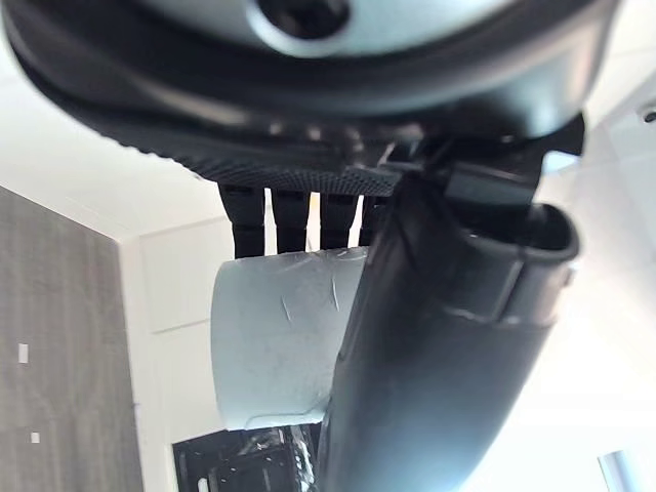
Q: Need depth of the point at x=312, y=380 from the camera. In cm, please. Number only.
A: 10.6
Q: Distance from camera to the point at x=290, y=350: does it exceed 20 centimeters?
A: No.
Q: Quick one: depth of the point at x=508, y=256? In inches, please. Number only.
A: 2.0
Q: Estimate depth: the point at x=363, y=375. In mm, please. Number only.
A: 69
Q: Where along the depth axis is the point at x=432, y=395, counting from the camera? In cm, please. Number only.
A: 6.2
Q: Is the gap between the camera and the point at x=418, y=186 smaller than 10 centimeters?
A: Yes.
